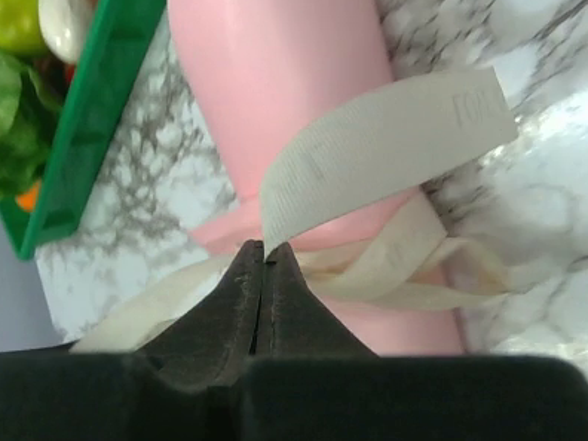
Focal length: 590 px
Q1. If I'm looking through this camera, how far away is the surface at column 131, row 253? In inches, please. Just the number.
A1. 22.8

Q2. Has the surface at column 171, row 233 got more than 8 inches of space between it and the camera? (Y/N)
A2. Y

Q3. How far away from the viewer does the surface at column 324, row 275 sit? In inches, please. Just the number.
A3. 10.2

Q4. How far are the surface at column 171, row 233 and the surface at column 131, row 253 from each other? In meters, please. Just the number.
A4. 0.081

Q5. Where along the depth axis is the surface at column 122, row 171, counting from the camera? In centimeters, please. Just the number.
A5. 56.3

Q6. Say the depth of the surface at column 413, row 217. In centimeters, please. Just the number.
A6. 28.6

